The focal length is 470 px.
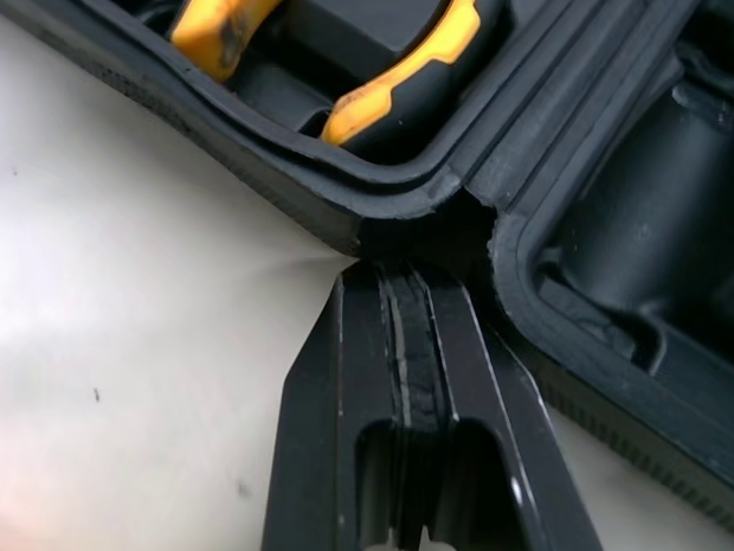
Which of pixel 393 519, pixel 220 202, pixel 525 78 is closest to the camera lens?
pixel 393 519

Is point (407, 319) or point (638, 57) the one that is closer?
point (407, 319)

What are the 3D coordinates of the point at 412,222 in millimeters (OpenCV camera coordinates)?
(7, -8, 71)

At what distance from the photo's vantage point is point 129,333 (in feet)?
0.316

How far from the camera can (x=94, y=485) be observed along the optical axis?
3.40 inches

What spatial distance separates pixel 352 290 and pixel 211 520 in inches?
2.04

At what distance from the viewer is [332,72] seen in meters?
0.100

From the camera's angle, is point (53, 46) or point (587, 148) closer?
point (587, 148)

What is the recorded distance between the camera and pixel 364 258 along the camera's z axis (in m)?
0.081

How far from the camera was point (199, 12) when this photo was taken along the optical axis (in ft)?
0.283

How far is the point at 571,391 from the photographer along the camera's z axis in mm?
68

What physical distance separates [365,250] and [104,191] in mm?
68

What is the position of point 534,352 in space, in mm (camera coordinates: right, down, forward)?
(24, 11, 66)

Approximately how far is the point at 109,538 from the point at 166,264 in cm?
5.3

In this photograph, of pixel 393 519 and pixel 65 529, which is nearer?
pixel 393 519

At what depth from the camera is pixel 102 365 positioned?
0.094m

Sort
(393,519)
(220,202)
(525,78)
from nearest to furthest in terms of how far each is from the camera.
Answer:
(393,519)
(525,78)
(220,202)

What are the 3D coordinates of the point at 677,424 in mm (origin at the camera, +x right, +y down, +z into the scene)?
(42, 20, 61)

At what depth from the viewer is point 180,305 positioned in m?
0.099

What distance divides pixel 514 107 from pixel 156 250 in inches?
3.10

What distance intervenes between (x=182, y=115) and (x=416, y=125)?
0.042 meters

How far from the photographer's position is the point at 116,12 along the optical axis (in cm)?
8.2
